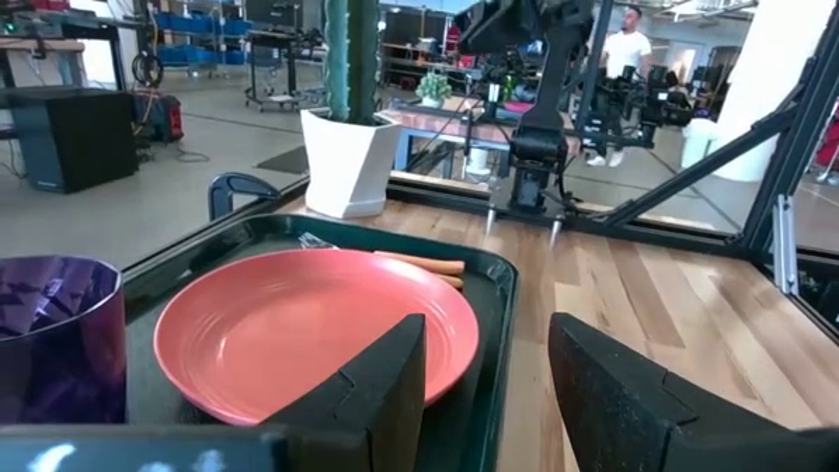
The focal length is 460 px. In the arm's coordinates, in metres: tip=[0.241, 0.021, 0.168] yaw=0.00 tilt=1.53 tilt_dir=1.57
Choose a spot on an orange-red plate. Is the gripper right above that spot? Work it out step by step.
Orange-red plate: at (275, 318)
Where the gripper would land: below the image
Gap right in the image ~ -0.155 m
Gap up in the image ~ 0.267 m
Image right, in the arm's axes = (cos(yaw), sin(yaw)) = (cos(0.00), sin(0.00)) = (1.000, 0.000)
Image up, in the arm's axes = (-sin(yaw), cos(yaw)) = (0.000, 1.000)
Move = gap right * image right + gap up * image up = -0.155 * (1.000, 0.000) + 0.267 * (0.000, 1.000) = (-0.155, 0.267) m
Target = tip + move = (0.241, 0.021) + (-0.155, 0.267) = (0.086, 0.288) m
Length of the move = sqrt((-0.155)**2 + 0.267**2) = 0.309 m
Lined up (within 0.02 m)? 0.309 >= 0.02, so no
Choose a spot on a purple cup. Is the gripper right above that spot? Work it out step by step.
Purple cup: at (61, 290)
Where the gripper would land: below the image
Gap right in the image ~ -0.225 m
Gap up in the image ~ 0.133 m
Image right, in the arm's axes = (cos(yaw), sin(yaw)) = (cos(0.00), sin(0.00)) = (1.000, 0.000)
Image up, in the arm's axes = (-sin(yaw), cos(yaw)) = (0.000, 1.000)
Move = gap right * image right + gap up * image up = -0.225 * (1.000, 0.000) + 0.133 * (0.000, 1.000) = (-0.225, 0.133) m
Target = tip + move = (0.241, 0.021) + (-0.225, 0.133) = (0.016, 0.154) m
Length of the move = sqrt((-0.225)**2 + 0.133**2) = 0.261 m
Lined up (within 0.02 m)? 0.261 >= 0.02, so no
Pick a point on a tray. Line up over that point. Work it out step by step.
Tray: at (463, 420)
Where the gripper would land: below the image
Gap right in the image ~ 0.018 m
Gap up in the image ~ 0.170 m
Image right, in the arm's axes = (cos(yaw), sin(yaw)) = (cos(0.00), sin(0.00)) = (1.000, 0.000)
Image up, in the arm's axes = (-sin(yaw), cos(yaw)) = (0.000, 1.000)
Move = gap right * image right + gap up * image up = 0.018 * (1.000, 0.000) + 0.170 * (0.000, 1.000) = (0.018, 0.170) m
Target = tip + move = (0.241, 0.021) + (0.018, 0.170) = (0.259, 0.191) m
Length of the move = sqrt(0.018**2 + 0.170**2) = 0.171 m
Lined up before moving (within 0.02 m)? 0.171 >= 0.02, so no
